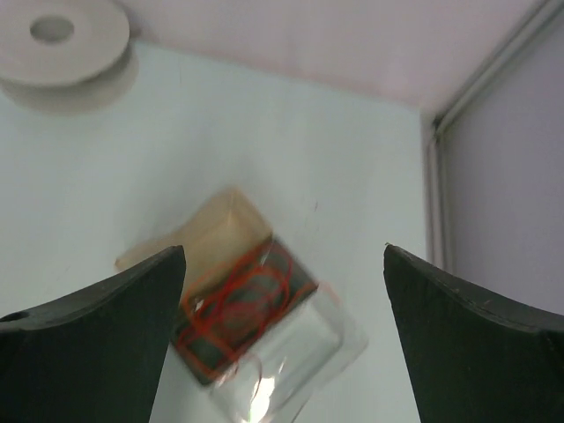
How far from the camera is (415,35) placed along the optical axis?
51.4 centimetres

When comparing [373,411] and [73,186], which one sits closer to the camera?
[373,411]

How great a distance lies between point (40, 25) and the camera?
1.706 feet

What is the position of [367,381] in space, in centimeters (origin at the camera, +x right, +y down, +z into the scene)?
(10.0, 20.7, 42.3)

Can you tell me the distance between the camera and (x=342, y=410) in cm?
40.5

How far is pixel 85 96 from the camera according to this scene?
1.691 ft

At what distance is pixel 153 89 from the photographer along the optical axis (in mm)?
543

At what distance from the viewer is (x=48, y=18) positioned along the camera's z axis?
1.711 feet

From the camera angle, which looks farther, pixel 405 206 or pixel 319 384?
pixel 405 206

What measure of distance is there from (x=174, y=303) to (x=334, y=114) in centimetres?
51.2

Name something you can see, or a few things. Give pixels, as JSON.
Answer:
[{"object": "clear plastic box", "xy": [290, 352]}]

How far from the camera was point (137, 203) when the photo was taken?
0.46 meters

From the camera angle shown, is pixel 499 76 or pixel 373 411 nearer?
pixel 373 411

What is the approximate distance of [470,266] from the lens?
19.86 inches

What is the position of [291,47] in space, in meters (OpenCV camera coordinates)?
(0.008, -0.271, 0.557)

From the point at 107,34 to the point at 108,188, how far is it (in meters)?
0.24

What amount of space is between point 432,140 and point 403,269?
1.873 feet

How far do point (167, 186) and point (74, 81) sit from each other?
0.19 m
